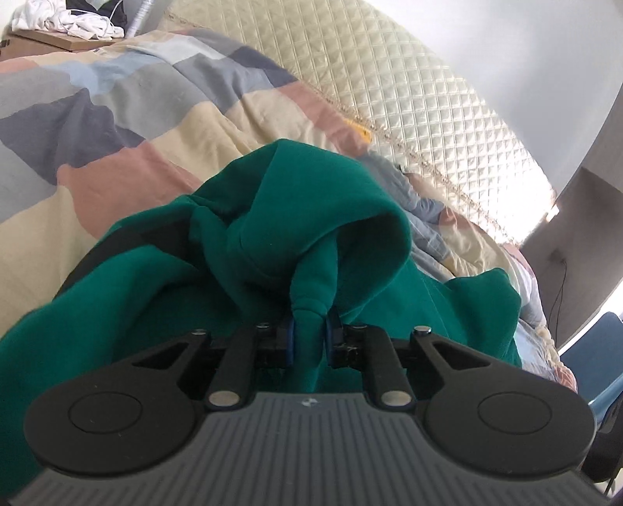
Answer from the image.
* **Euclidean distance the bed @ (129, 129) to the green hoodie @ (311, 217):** 0.333 meters
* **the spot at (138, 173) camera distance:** 0.262 meters
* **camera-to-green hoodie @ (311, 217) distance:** 0.140 meters
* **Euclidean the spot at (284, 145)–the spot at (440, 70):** 0.934 meters
